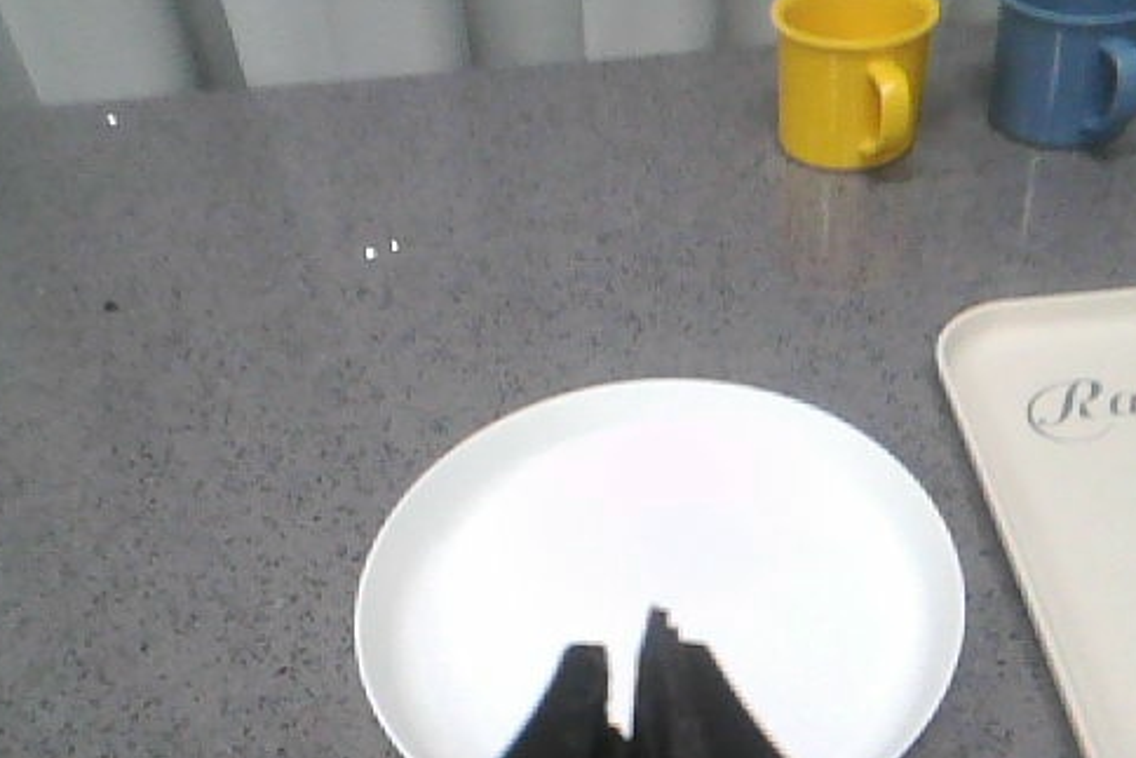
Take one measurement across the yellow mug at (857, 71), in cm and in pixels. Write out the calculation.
Actual size ≈ 6.5 cm
Edges: (780, 71), (925, 71)
Apparent size = 925 − 780 = 145 px
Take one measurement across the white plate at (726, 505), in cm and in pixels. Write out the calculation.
Actual size ≈ 18.5 cm
Edges: (360, 587), (963, 595)
Apparent size = √((963 − 360)² + (595 − 587)²) = 603 px
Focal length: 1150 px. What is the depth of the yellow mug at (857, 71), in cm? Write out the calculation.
Depth = focal length × actual size ÷ apparent size = 1150 × 6.5 ÷ 145 = 51.6 cm
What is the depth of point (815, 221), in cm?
52.1
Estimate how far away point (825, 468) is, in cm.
39.6
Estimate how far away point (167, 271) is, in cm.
53.5
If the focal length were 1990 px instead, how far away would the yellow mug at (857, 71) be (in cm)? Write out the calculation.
Depth = focal length × actual size ÷ apparent size = 1990 × 6.5 ÷ 145 = 89.2 cm
